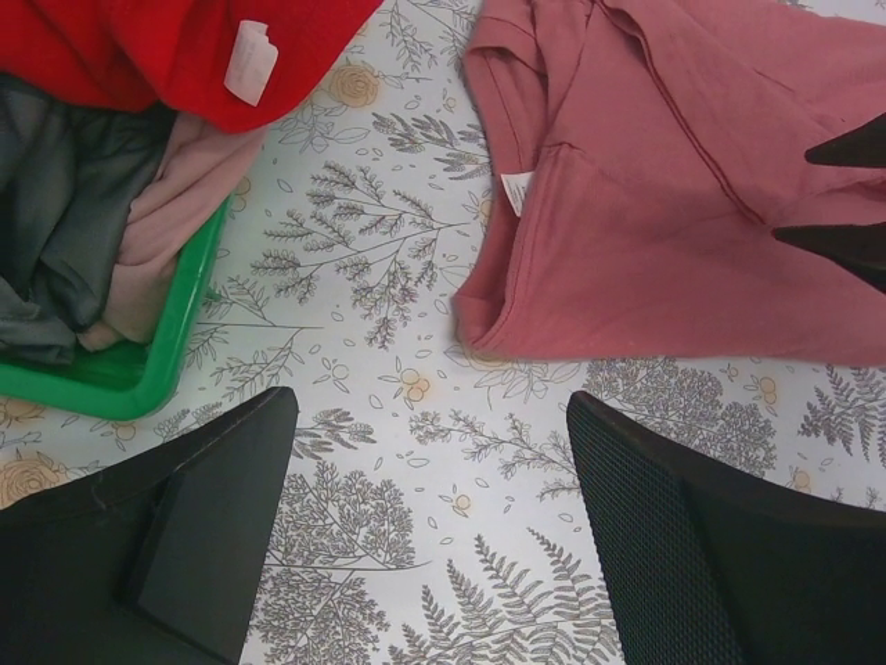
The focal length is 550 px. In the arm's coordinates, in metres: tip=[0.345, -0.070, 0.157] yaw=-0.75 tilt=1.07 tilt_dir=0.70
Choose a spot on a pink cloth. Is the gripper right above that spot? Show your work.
Pink cloth: pixel (662, 118)
Spot straight below the gripper: (374, 418)
Gap right in the picture ≈ 0.171 m
Gap up in the picture ≈ 0.184 m
Picture right, in the arm's axes = (cos(yaw), sin(yaw)) = (cos(-0.75), sin(-0.75)) = (0.732, -0.682)
Picture up, in the arm's axes = (-sin(yaw), cos(yaw)) = (0.682, 0.732)
Move = gap right · picture right + gap up · picture up = 0.171 · (0.732, -0.682) + 0.184 · (0.682, 0.732) = (0.251, 0.018) m
Target = tip + move = (0.345, -0.070) + (0.251, 0.018) = (0.596, -0.052) m
Distance to move = √(0.251² + 0.018²) = 0.252 m
Lined up (within 0.02 m)? 0.252 ≥ 0.02, so no
